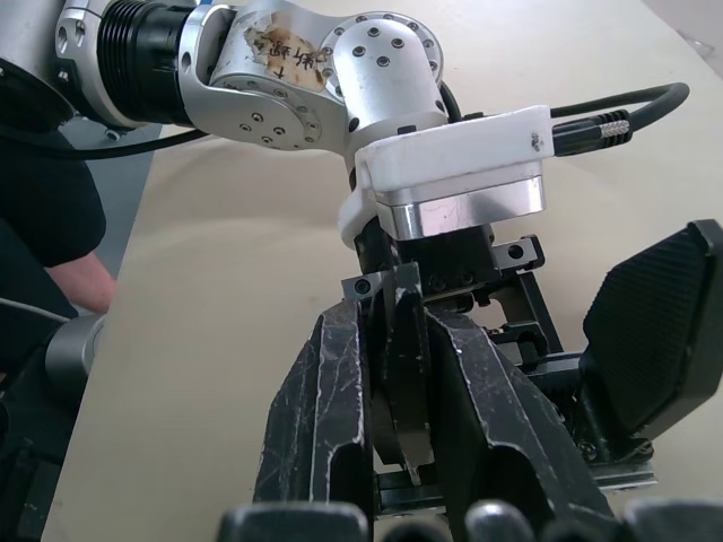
Q: How far into the scene is point 599,400, counting from the camera (centimetres)? No need to be exact. Just the number.
A: 11
Q: Distance from camera: which is greater, point 514,130 or point 285,386?
A: point 514,130
Q: Tell me the distance from the camera to point 208,130. [centimetres] No need to be exact. Just the number.
A: 21
Q: Give the depth of point 497,377 relative to the camera. [centimetres] No need to be exact. Just the number.
A: 7
